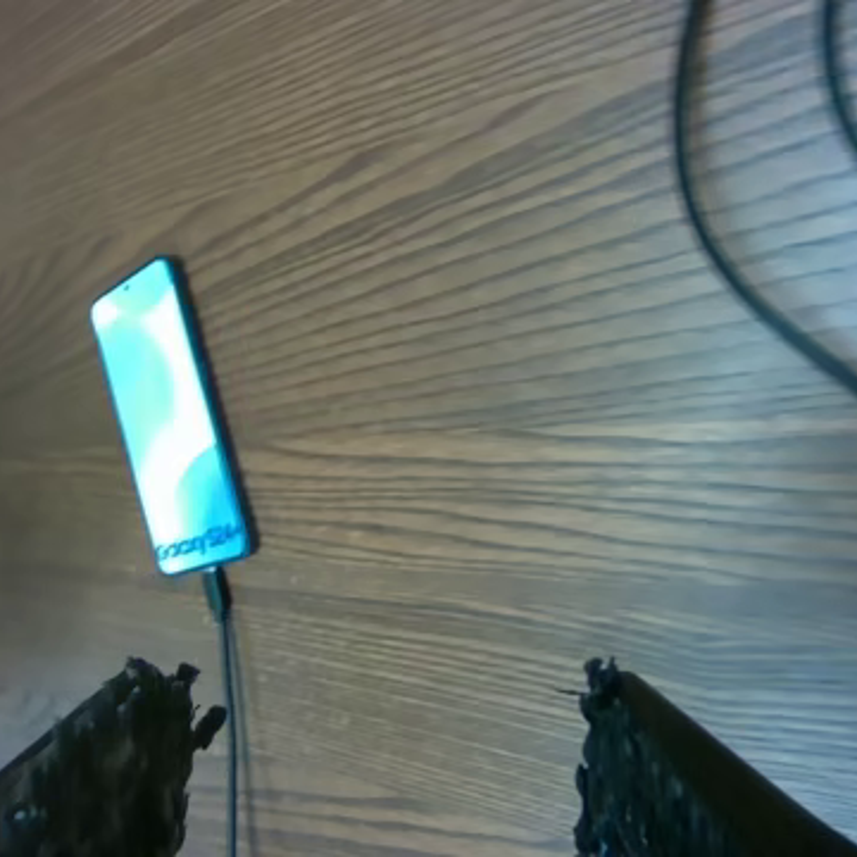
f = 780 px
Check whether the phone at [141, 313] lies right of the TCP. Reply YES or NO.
NO.
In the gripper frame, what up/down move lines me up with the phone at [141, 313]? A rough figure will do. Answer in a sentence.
Shift 43 mm down.
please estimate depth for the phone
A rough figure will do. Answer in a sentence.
That's 402 mm.
